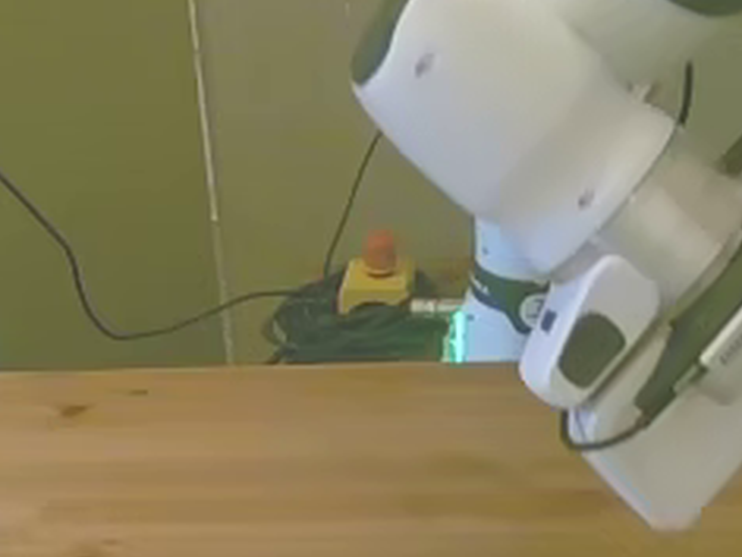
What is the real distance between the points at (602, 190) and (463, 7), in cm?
9.3
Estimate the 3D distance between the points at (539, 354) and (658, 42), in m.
0.14
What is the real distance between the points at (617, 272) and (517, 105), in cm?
8.1
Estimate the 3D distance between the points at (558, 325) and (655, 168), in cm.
7.9
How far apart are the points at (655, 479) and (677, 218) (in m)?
0.12
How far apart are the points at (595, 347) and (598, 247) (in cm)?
4.3
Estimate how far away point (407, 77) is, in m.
0.51
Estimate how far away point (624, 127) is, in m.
0.52
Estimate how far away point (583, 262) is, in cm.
52.9
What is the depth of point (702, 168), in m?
0.52
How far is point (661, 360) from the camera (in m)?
0.55
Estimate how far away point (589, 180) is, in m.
0.51
